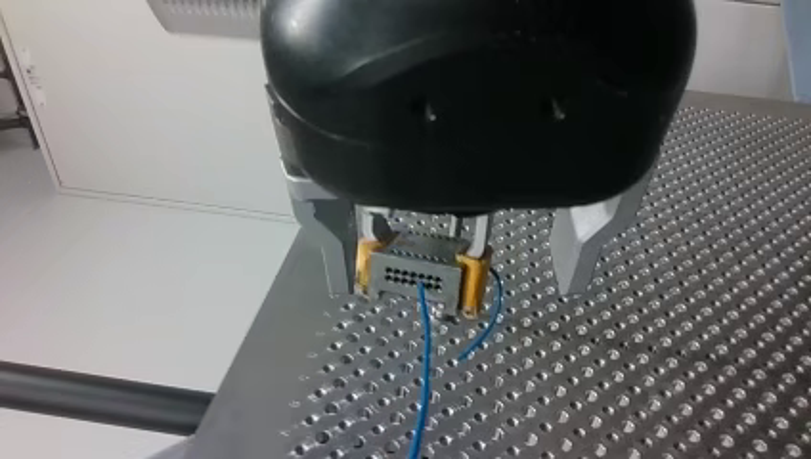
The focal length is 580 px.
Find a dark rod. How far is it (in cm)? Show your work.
Position in the image: (65, 394)
Edge pixels: (99, 421), (106, 377)
Span in pixels = √((106 − 99)² + (421 − 377)²) = 45 px
Physical span ≈ 2.8 cm
Distance = focal length × physical span / span in pixels = 580 × 2.8 / 45 = 36.1 cm
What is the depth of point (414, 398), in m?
0.365
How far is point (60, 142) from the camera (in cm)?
156.9
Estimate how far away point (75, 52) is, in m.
1.398
